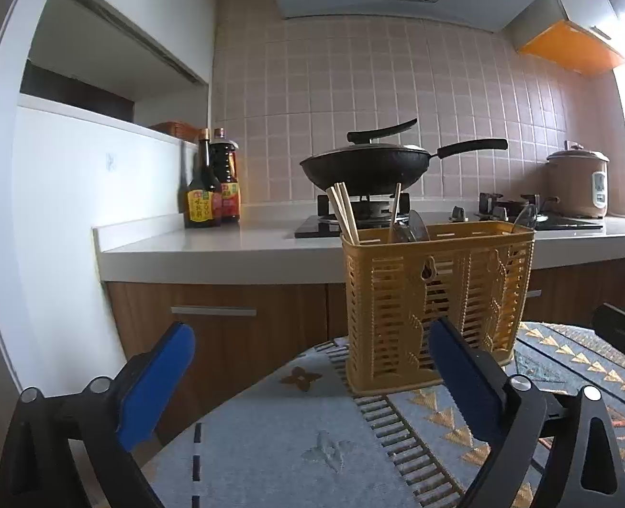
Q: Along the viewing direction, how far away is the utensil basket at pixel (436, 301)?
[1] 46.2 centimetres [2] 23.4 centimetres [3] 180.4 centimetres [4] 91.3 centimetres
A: [2]
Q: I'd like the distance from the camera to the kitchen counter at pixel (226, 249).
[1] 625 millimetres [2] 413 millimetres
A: [2]
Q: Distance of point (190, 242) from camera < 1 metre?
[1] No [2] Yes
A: [2]
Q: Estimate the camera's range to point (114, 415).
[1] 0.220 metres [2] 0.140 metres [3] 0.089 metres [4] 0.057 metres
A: [4]
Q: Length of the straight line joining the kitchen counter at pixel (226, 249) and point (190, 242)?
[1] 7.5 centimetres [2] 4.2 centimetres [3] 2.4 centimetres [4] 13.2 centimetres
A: [4]
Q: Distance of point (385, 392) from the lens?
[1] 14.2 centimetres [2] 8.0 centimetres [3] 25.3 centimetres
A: [3]
